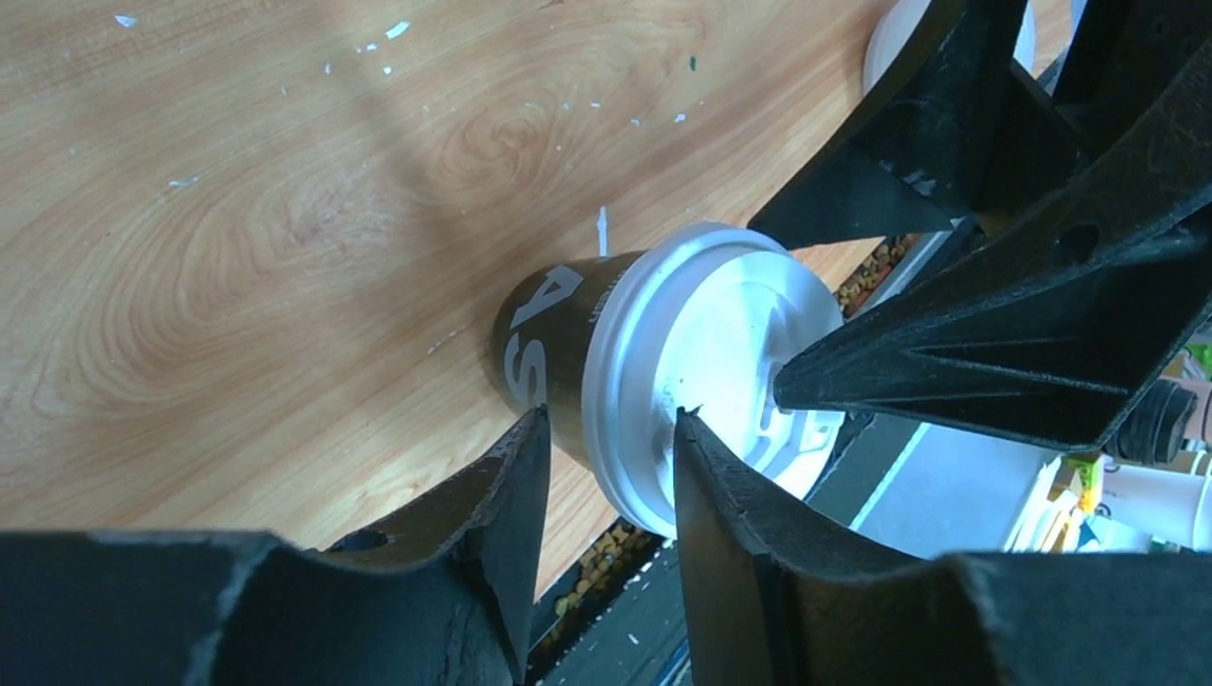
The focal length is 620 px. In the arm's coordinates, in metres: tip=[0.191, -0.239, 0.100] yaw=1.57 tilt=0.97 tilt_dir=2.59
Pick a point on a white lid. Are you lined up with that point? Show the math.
White lid: at (718, 307)
Where the gripper would land if it went straight down: (611, 421)
Offset right in the picture ≈ 0.027 m
Offset up in the picture ≈ 0.027 m
Picture right, in the arm's axes = (cos(yaw), sin(yaw)) = (cos(1.57), sin(1.57)) = (0.001, 1.000)
Picture up, in the arm's axes = (-sin(yaw), cos(yaw)) = (-1.000, 0.001)
Move = offset right × picture right + offset up × picture up = 0.027 × (0.001, 1.000) + 0.027 × (-1.000, 0.001) = (-0.027, 0.027) m
New position = tip + move = (0.191, -0.239) + (-0.027, 0.027) = (0.164, -0.212) m
Length of the move = √((-0.027)² + 0.027²) = 0.038 m
Lined up (within 0.02 m)? 0.038 ≥ 0.02, so no
